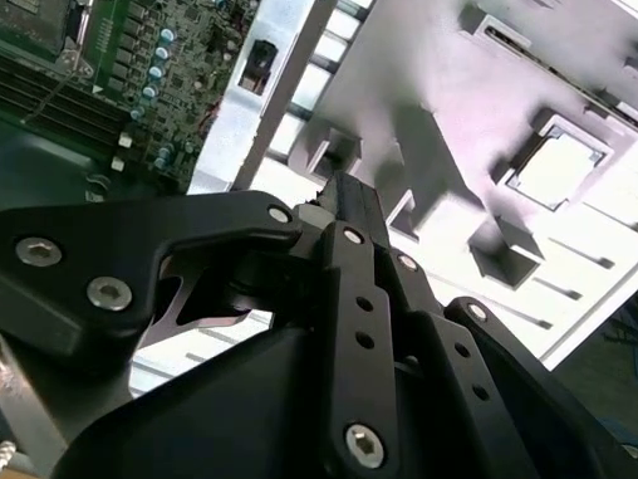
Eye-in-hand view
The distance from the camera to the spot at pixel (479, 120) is 0.359 meters.
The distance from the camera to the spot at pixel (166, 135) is 0.358 meters.
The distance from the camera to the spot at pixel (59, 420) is 0.066 meters.
